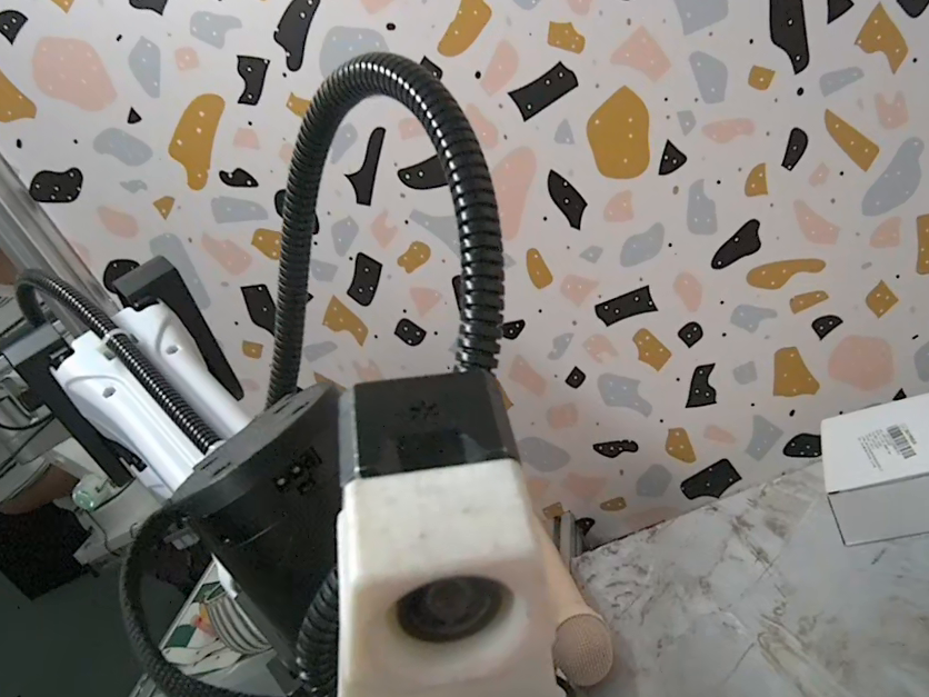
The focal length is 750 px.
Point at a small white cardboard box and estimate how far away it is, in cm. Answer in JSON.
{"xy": [891, 461], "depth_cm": 53.6}
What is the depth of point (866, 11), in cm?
56.6
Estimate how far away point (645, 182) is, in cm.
62.7
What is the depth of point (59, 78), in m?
0.60
